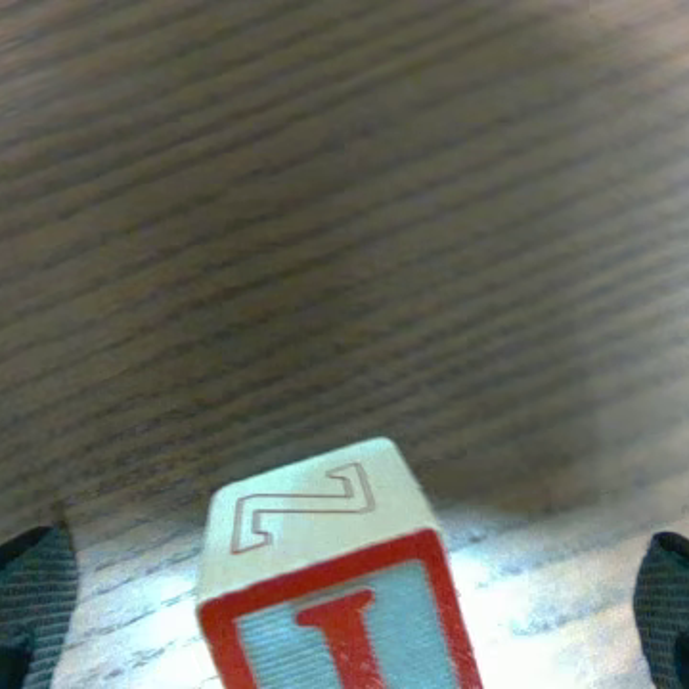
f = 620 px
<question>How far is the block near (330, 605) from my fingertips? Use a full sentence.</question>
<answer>The separation between the fingertips and the block near (330, 605) measures 27 mm.</answer>
